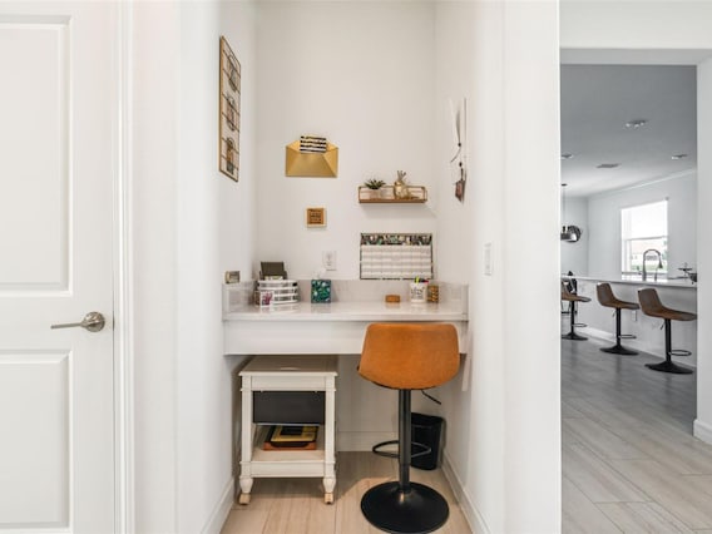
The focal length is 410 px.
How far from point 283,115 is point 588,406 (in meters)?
3.12

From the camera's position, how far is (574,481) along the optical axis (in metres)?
2.10

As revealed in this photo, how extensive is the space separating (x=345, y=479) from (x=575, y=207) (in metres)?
9.02

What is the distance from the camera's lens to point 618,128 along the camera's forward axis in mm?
4705

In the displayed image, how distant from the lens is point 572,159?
6012 mm

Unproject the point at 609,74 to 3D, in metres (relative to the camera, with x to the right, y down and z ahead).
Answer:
(2.13, -1.62, 3.43)

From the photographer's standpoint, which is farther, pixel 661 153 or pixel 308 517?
pixel 661 153

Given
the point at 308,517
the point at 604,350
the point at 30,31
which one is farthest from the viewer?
the point at 604,350

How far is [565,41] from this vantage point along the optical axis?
2.47m

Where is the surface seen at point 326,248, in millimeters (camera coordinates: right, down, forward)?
(-183, -113, 2577)

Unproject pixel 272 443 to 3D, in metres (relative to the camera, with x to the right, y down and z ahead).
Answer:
(-0.41, 0.87, 2.05)

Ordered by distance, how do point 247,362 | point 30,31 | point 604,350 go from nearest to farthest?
point 30,31
point 247,362
point 604,350

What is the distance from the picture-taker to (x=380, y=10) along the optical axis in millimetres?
2598

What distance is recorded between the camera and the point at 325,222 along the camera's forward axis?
8.41 feet

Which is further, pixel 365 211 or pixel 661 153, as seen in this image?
pixel 661 153

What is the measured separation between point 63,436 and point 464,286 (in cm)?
167

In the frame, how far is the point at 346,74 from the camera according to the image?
8.49 feet

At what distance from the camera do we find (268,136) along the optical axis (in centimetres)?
255

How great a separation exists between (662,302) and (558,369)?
4.58 metres

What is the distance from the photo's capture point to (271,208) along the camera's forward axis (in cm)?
255

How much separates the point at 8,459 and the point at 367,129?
2.29m

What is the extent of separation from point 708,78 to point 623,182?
5.68m

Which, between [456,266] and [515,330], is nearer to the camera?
[515,330]
